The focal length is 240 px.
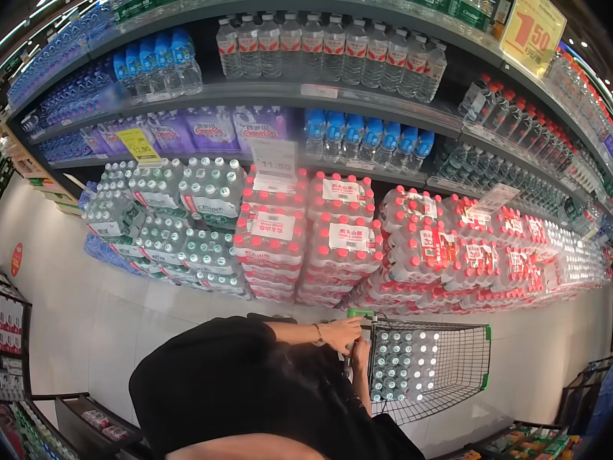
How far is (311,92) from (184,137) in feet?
1.722

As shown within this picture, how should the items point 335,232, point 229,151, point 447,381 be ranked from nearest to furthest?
point 335,232 → point 229,151 → point 447,381

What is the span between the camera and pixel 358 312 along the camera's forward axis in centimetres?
71.4

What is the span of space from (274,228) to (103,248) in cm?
124.3

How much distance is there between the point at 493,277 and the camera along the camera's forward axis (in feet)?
2.364

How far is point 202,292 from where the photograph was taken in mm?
1471

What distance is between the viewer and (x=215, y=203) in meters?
0.830

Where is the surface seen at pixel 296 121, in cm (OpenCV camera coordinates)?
(-3.4, -39.4, 79.2)

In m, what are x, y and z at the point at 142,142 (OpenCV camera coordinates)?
(-0.613, -0.333, 0.687)

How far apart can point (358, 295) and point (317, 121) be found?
821 millimetres

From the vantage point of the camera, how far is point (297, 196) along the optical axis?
831 mm

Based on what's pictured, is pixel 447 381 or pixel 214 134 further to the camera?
pixel 447 381

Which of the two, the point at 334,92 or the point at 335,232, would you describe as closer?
the point at 334,92

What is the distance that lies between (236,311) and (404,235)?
47.37 inches

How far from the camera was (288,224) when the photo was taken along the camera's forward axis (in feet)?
2.533

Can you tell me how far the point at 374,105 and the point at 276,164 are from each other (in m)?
0.362

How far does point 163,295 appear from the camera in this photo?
144.6cm

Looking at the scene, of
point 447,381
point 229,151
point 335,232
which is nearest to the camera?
point 335,232

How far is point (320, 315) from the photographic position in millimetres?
1402

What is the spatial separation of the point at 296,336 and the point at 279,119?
64.4 centimetres

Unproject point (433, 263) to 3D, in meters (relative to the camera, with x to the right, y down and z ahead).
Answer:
(0.413, 0.107, 0.682)

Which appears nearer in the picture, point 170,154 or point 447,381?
point 170,154

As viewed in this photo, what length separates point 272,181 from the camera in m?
0.808
